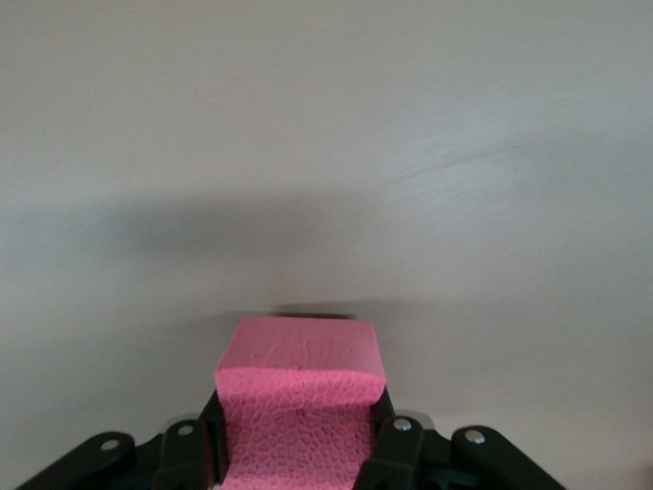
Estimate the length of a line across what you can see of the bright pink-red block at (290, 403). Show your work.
Physical size: about 5.1 cm
Edge pixels: (221, 403), (372, 403)
Size in the image = 372 - 221 = 151 px
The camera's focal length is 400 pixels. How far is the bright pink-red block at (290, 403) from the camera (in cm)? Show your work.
Distance = focal length * physical size / size in the image = 400 * 5.1 / 151 = 13.5 cm
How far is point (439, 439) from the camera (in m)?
0.12
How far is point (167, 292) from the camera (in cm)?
19.9
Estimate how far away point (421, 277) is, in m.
0.20
